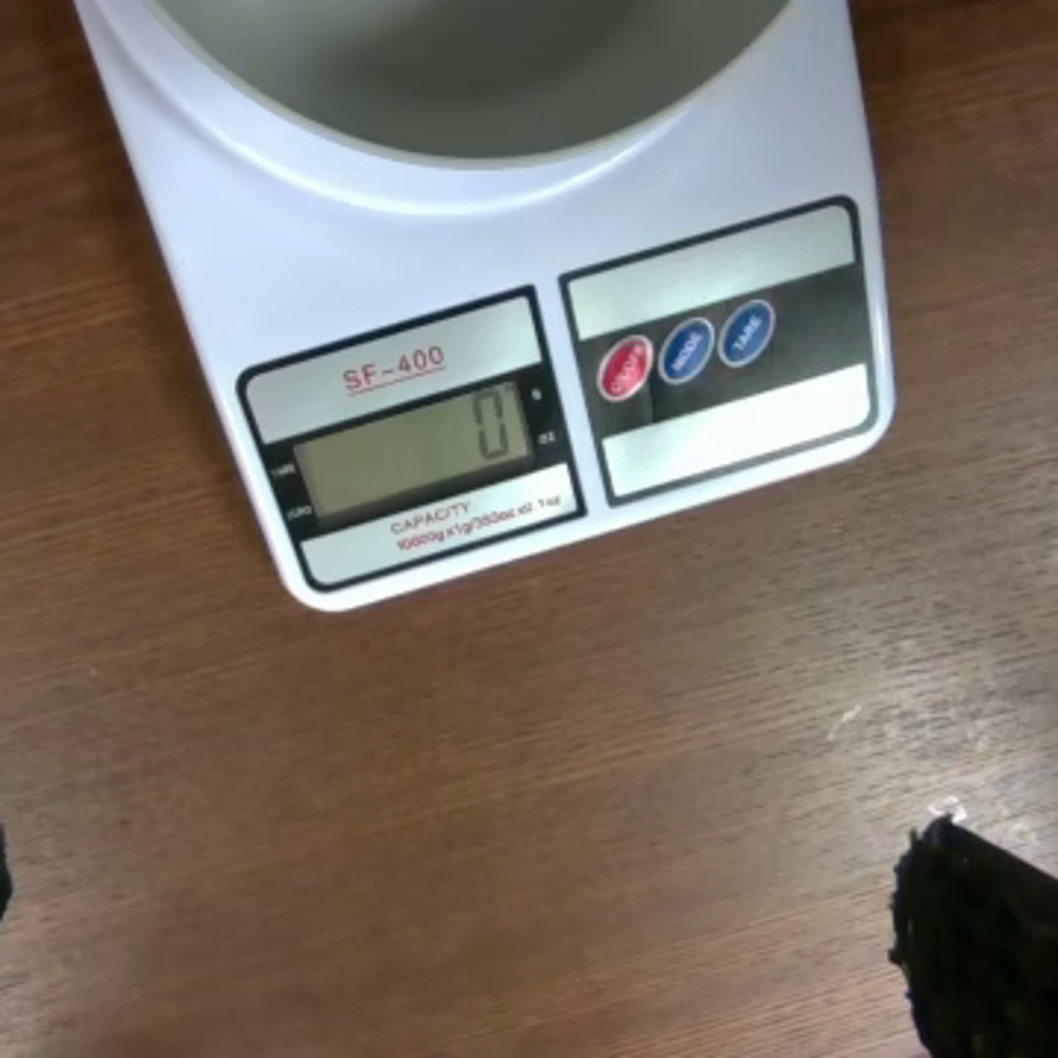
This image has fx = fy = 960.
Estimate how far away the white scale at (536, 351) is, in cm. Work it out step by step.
Real size ≈ 15.2 cm
Edges: (185, 313), (861, 112)
Size in the image = √((861 - 185)² + (313 - 112)²) = 705 px
Distance from the camera = focal length · real size / size in the image = 960 · 15.2 / 705 = 20.7 cm
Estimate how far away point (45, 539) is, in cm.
23.4
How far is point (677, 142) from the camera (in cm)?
20.3
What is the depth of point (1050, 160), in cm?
23.4
